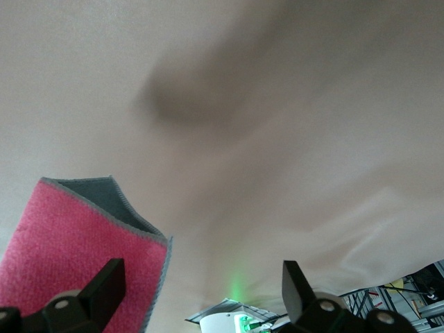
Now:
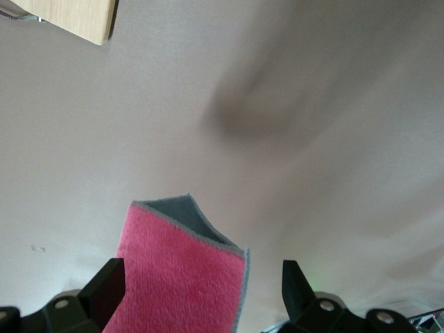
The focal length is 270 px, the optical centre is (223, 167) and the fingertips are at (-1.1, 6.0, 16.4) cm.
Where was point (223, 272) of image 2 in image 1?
[141, 259]
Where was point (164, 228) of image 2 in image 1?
[79, 210]
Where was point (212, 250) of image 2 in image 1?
[132, 236]
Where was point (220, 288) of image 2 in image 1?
[137, 276]
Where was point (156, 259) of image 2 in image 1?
[65, 244]
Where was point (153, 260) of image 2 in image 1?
[62, 244]
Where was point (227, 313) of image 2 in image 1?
[142, 301]
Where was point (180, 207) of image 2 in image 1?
[100, 190]
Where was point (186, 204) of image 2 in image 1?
[107, 186]
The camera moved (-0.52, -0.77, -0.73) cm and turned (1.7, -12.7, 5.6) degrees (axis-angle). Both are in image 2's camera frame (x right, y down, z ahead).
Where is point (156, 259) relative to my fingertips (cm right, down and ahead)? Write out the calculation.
Same point in image 1: (65, 244)
Lens distortion: small, but there's too little parallax to triangulate reliably
Depth ≈ 17.8 cm
Right of the camera = (x - centre x) · depth / focal length = (156 - 223) · 17.8 / 270 = -4.4 cm
Down from the camera = (y - centre y) · depth / focal length = (259 - 167) · 17.8 / 270 = 6.1 cm
Offset = (right, down, depth) - fingertips = (-4.4, 6.1, 17.8) - (-1.1, 6.0, 16.4) = (-3.3, 0.1, 1.4) cm
Between the fingers? maybe
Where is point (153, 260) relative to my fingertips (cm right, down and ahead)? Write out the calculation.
Same point in image 1: (62, 244)
Lens distortion: small, but there's too little parallax to triangulate reliably
Depth ≈ 17.8 cm
Right of the camera = (x - centre x) · depth / focal length = (153 - 223) · 17.8 / 270 = -4.6 cm
Down from the camera = (y - centre y) · depth / focal length = (260 - 167) · 17.8 / 270 = 6.1 cm
Offset = (right, down, depth) - fingertips = (-4.6, 6.1, 17.8) - (-1.1, 6.0, 16.4) = (-3.5, 0.1, 1.4) cm
Between the fingers? maybe
